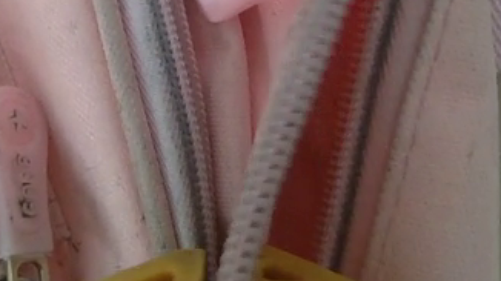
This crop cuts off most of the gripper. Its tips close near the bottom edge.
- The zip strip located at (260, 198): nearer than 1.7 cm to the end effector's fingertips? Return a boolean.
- False
